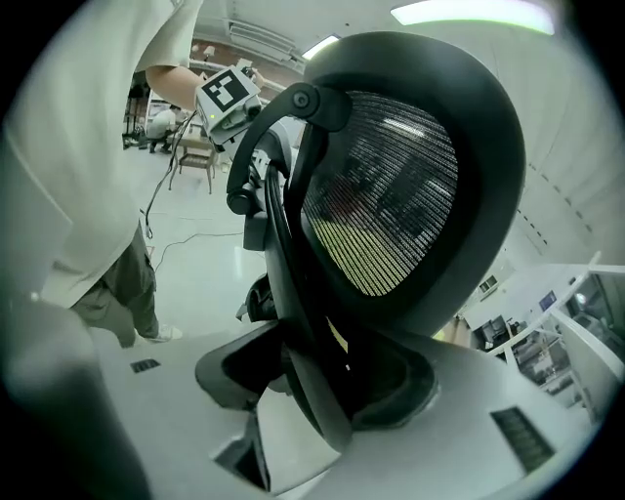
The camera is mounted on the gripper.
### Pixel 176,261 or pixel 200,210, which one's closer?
pixel 176,261

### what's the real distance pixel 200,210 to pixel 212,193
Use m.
0.42

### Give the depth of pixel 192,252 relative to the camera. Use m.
1.08

